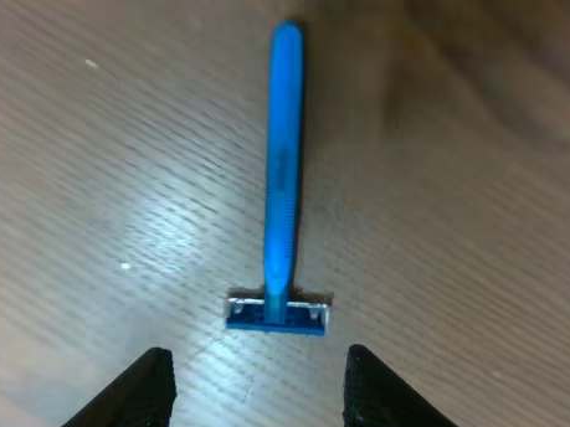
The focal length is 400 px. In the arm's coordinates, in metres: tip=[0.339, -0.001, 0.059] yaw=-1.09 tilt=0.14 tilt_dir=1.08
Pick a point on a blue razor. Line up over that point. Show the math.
Blue razor: pixel (267, 312)
Going straight down, the gripper lands at: (259, 256)
Offset right in the image ≈ 0.003 m
Offset up in the image ≈ -0.024 m
Image right, in the arm's axes = (cos(yaw), sin(yaw)) = (cos(-1.09), sin(-1.09)) = (0.462, -0.887)
Image up, in the arm's axes = (-sin(yaw), cos(yaw)) = (0.887, 0.462)
Move = offset right × image right + offset up × image up = 0.003 × (0.462, -0.887) + (-0.024) × (0.887, 0.462) = (-0.020, -0.014) m
Goal = tip + move = (0.339, -0.001) + (-0.020, -0.014) = (0.319, -0.015) m
Length of the move = √((-0.020)² + (-0.014)²) = 0.024 m
Lined up before the move (within 0.02 m)? 0.024 ≥ 0.02, so no
